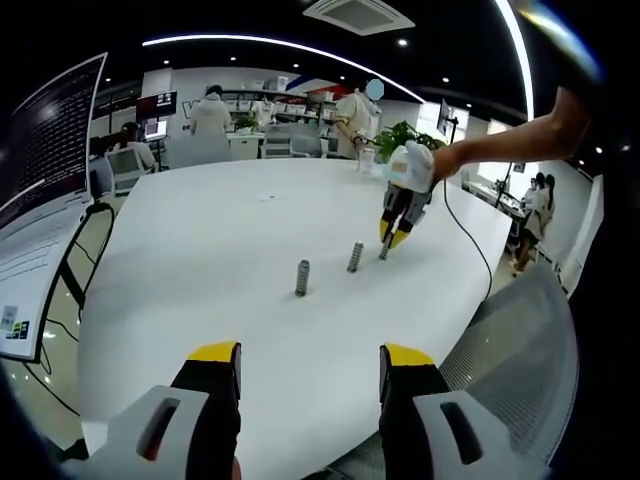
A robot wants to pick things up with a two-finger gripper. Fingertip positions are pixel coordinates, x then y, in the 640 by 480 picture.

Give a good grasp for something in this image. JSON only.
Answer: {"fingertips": [[289, 273], [315, 286]]}

